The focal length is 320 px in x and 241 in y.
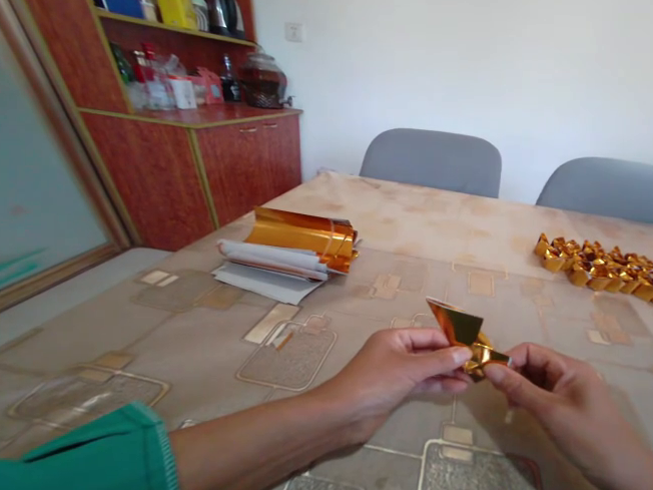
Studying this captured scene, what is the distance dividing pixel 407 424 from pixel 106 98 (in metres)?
1.442

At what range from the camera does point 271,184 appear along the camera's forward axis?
5.921 feet

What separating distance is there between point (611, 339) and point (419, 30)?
1.839 meters

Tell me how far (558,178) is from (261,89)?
1499mm

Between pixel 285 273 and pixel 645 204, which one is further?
pixel 645 204

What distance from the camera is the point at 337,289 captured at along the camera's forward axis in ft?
1.381

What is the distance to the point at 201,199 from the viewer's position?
1434 mm

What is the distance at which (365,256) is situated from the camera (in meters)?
0.487

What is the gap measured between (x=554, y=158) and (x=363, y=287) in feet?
4.682

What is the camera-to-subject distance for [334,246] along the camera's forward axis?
48.2 centimetres

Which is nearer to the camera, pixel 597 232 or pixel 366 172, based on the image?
pixel 597 232

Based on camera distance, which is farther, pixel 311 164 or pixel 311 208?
pixel 311 164

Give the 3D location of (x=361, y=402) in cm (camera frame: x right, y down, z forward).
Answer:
(2.4, 13.2, 20.8)

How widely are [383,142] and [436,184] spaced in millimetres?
219

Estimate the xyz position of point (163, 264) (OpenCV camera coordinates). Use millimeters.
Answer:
(-199, 32, 488)

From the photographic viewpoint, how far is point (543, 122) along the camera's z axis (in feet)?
3.998

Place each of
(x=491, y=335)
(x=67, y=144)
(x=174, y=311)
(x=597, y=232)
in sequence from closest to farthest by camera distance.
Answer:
(x=491, y=335)
(x=174, y=311)
(x=597, y=232)
(x=67, y=144)

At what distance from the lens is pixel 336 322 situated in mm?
371

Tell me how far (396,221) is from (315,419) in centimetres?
47.1

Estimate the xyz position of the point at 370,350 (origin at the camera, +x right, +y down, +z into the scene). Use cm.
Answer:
(3.5, 10.7, 25.0)

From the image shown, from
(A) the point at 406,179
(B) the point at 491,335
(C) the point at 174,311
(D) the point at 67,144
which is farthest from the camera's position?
(D) the point at 67,144

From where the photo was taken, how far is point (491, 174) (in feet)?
2.670

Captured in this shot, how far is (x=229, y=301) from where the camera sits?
412 millimetres
